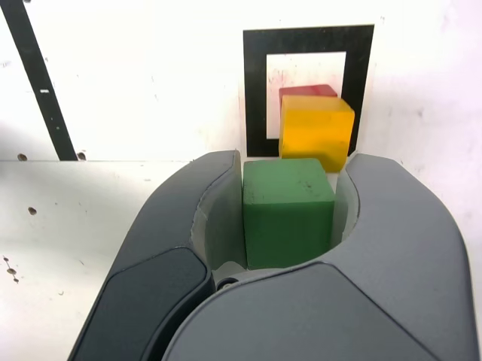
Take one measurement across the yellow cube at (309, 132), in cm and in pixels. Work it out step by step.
Physical span ≈ 3.9 cm
Endpoints: (280, 130), (350, 136)
Apparent span = √((350 − 280)² + (136 − 130)²) = 70 px
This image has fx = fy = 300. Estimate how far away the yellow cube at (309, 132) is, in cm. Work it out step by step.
Depth = focal length × physical span / apparent span = 300 × 3.9 / 70 = 16.7 cm
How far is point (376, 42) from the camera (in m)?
0.22
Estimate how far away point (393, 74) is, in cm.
23.0
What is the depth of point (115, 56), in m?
0.24
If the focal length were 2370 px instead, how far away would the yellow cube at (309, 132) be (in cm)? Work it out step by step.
Depth = focal length × physical span / apparent span = 2370 × 3.9 / 70 = 132.0 cm
